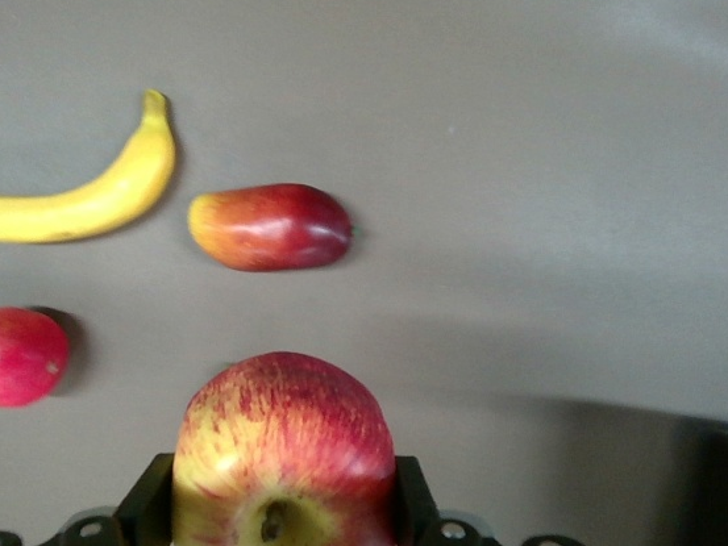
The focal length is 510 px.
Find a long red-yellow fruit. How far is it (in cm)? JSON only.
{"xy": [271, 228], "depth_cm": 35.6}
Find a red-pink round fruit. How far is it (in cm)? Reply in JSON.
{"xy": [7, 355], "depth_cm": 36.1}
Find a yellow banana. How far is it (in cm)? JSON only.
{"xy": [71, 198], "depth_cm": 37.6}
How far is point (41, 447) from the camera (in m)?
0.44
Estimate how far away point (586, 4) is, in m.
0.39
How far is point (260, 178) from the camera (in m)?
0.41
